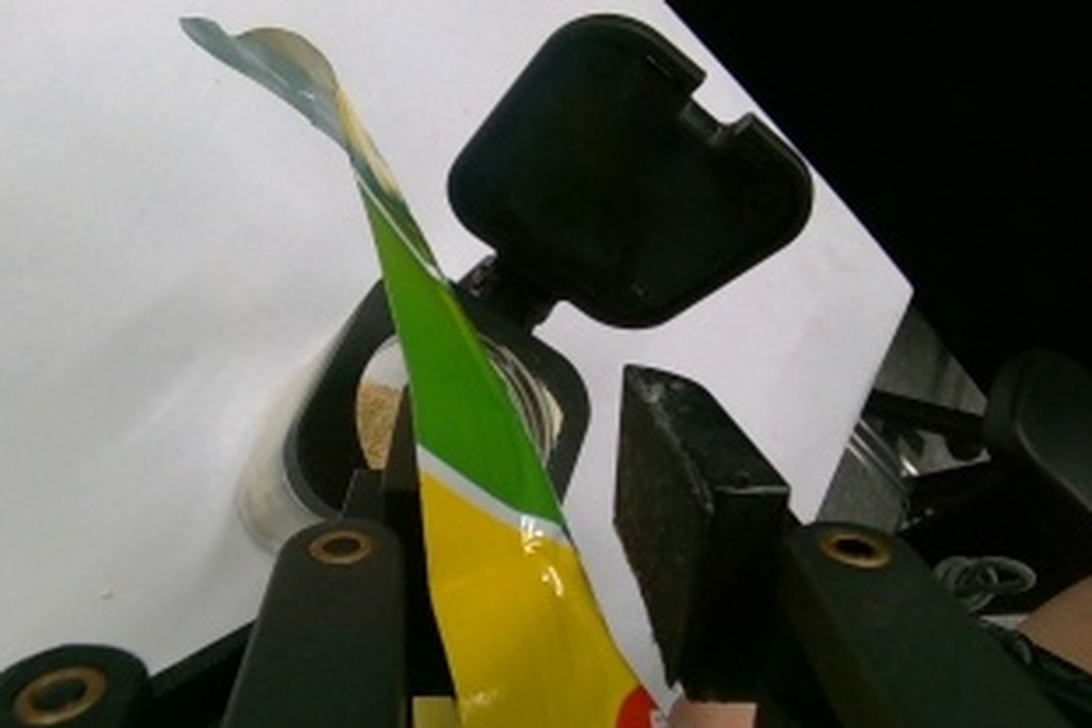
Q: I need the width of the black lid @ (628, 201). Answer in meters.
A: 0.071 meters
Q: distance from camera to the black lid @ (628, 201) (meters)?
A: 0.184 meters
